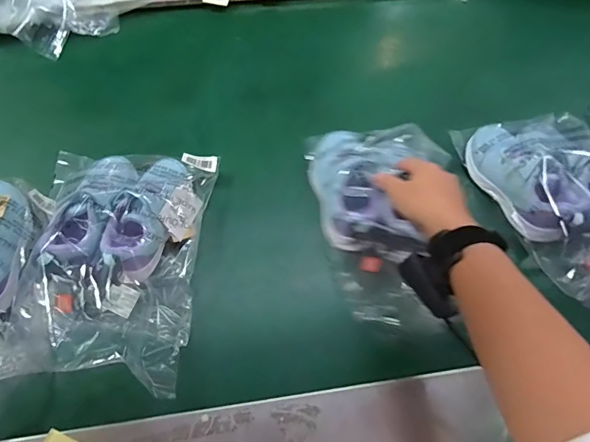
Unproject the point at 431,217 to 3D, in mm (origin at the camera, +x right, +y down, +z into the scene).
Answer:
(152, -3, 500)

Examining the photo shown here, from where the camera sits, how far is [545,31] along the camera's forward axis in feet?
3.52

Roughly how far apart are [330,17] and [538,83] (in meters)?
0.59

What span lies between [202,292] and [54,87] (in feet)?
1.63

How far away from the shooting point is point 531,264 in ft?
1.98

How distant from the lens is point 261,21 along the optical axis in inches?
32.39

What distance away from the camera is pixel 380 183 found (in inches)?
21.54

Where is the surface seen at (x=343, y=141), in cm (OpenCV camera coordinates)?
(6.5, -11.3, 60.8)

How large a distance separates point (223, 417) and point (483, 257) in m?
0.29

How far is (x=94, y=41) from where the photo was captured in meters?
0.75

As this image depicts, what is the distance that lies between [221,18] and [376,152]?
0.46 metres

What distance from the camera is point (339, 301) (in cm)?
54.3

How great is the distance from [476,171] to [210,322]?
45.0cm

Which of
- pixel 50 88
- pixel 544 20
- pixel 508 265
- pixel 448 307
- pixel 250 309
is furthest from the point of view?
pixel 544 20

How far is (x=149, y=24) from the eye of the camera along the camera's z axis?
797 millimetres

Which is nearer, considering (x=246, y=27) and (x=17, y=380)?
(x=17, y=380)

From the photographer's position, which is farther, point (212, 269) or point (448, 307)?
point (212, 269)

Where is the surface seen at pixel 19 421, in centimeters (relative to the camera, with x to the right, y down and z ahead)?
(-29.7, 21.7, 40.2)

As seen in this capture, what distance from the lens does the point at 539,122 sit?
2.211ft

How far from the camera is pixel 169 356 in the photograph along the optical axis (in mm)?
438

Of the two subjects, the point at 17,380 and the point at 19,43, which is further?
the point at 19,43

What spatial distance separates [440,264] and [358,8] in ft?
2.15

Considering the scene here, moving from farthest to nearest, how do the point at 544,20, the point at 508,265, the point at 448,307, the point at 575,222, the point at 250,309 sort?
the point at 544,20 > the point at 575,222 > the point at 250,309 > the point at 448,307 > the point at 508,265
